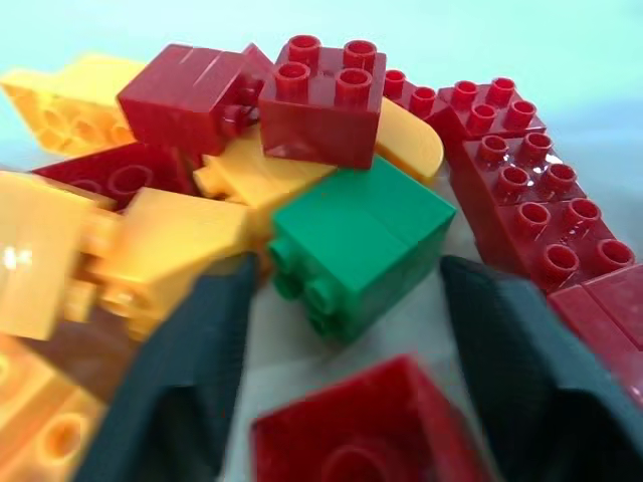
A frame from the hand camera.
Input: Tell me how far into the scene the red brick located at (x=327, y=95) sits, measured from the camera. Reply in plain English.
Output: Looking through the camera, the red brick located at (x=327, y=95) is about 10.7cm away.
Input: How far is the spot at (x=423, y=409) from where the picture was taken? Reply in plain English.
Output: From the lens, the spot at (x=423, y=409) is about 7.0cm away.
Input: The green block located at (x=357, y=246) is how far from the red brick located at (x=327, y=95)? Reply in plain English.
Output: The segment joining the red brick located at (x=327, y=95) and the green block located at (x=357, y=246) has a length of 4.3cm.
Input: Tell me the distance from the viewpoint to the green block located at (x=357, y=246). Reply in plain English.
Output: From the lens, the green block located at (x=357, y=246) is about 9.8cm away.
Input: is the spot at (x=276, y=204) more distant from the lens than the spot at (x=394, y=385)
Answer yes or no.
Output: yes
